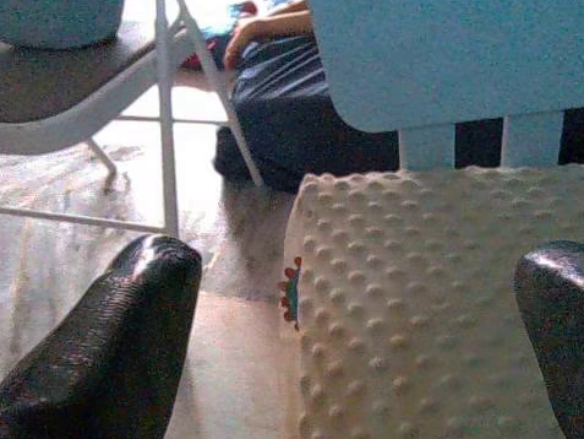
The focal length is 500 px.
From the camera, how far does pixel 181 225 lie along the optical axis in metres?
1.052

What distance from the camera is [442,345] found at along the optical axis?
0.924 ft

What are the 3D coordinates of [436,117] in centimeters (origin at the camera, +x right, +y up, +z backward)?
(11.1, 7.8, -38.2)

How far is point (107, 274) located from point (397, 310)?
241 millimetres

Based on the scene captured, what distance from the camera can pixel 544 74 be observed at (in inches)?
14.28

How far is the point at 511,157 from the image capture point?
39.9 cm

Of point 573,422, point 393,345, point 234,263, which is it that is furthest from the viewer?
point 234,263

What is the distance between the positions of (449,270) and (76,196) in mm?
1050

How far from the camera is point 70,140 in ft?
2.084

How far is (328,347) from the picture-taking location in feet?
0.976

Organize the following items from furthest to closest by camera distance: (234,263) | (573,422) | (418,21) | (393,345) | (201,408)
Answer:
1. (234,263)
2. (201,408)
3. (418,21)
4. (393,345)
5. (573,422)

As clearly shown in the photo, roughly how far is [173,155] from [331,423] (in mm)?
585

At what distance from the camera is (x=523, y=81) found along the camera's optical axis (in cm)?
36.6

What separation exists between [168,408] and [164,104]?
2.342ft

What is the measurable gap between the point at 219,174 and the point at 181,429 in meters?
0.569

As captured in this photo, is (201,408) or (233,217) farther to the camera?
(233,217)

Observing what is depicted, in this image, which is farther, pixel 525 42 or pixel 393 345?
pixel 525 42

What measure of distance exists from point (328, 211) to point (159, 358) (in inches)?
11.92

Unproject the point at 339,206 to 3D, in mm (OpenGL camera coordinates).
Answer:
(36, 9, -376)

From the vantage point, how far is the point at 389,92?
14.70 inches

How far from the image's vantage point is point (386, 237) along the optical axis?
13.60 inches

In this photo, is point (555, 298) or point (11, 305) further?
point (11, 305)

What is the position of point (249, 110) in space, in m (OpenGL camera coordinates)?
(-0.078, 0.198, -0.941)
